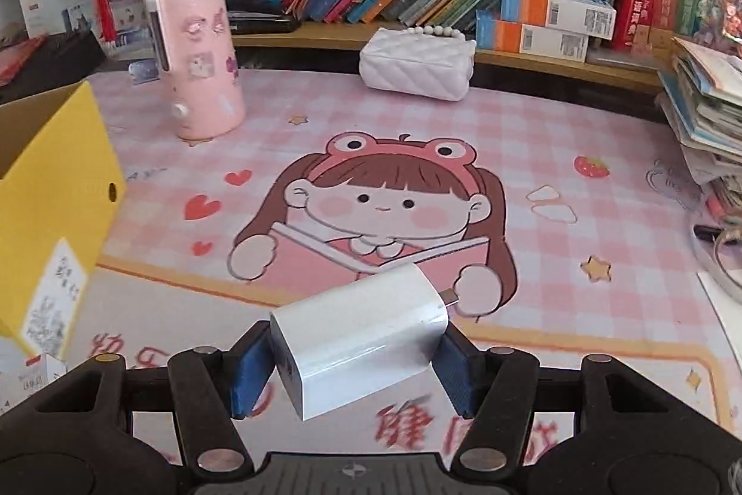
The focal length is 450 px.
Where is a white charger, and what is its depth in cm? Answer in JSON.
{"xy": [360, 341], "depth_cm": 11.8}
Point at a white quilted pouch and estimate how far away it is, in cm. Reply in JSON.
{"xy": [414, 63], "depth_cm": 45.2}
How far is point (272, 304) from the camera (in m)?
0.286
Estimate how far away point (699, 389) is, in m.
0.206
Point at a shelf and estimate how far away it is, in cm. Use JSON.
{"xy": [343, 33], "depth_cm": 57.1}
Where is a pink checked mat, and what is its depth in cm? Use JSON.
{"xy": [516, 209], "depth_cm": 34.4}
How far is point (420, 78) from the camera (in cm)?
46.1
